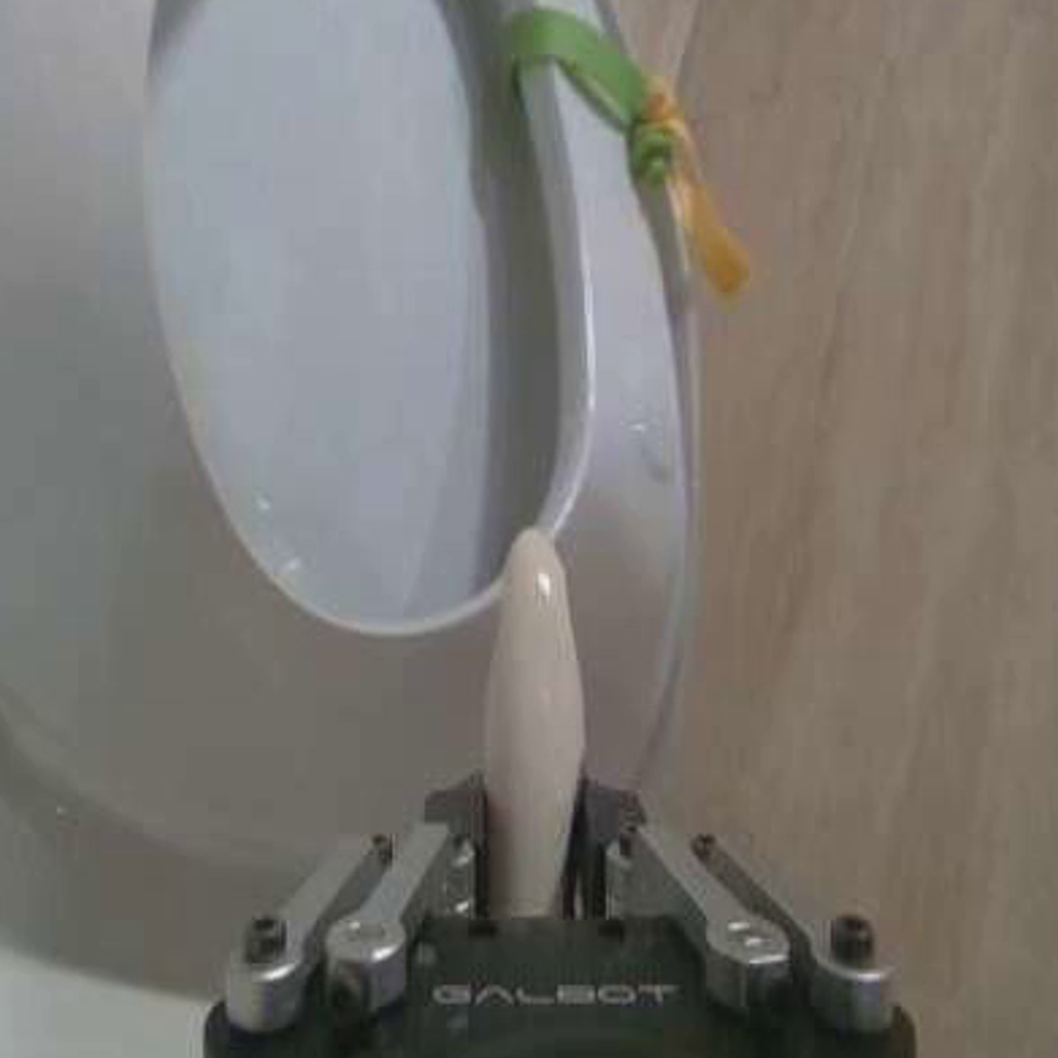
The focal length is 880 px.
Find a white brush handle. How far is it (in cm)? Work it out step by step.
Location: (534, 718)
Endpoints: (485, 723), (583, 723)
Apparent span = 583 - 485 = 98 px
Real span: about 2.0 cm
Distance from the camera = focal length * real span / apparent span = 880 * 2.0 / 98 = 18.0 cm
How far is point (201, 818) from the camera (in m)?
0.30
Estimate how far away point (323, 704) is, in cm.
30.5
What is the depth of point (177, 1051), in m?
0.31
